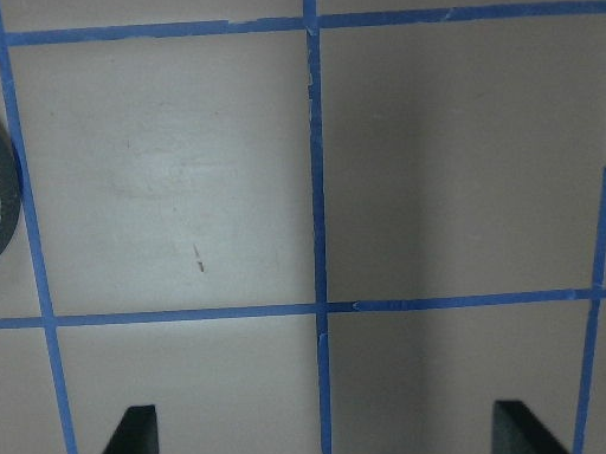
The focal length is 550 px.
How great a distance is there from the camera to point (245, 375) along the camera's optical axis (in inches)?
19.74

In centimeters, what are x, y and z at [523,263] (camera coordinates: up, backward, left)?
(-3.1, -48.2, -19.0)

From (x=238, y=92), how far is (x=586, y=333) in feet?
1.224

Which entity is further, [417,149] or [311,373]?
[311,373]

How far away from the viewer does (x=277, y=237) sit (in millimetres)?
465

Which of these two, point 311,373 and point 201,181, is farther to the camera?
point 311,373

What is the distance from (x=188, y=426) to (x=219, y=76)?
321 millimetres

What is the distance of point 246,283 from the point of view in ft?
1.560

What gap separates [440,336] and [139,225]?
0.926 ft

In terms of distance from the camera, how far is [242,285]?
47.6 cm

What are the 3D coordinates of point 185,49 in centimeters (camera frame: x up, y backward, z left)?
(13.7, -41.7, 9.1)

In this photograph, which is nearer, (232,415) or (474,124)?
(474,124)

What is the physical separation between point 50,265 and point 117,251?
2.37 inches

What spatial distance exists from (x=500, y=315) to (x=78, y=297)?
371mm

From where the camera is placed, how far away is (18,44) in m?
0.410

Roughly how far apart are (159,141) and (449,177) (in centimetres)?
23.8

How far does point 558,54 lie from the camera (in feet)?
1.418

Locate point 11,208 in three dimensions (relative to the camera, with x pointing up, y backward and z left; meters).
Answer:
(0.015, -0.432, 0.235)

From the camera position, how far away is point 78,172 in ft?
1.444

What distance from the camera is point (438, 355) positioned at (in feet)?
1.655

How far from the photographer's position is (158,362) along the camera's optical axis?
494 mm
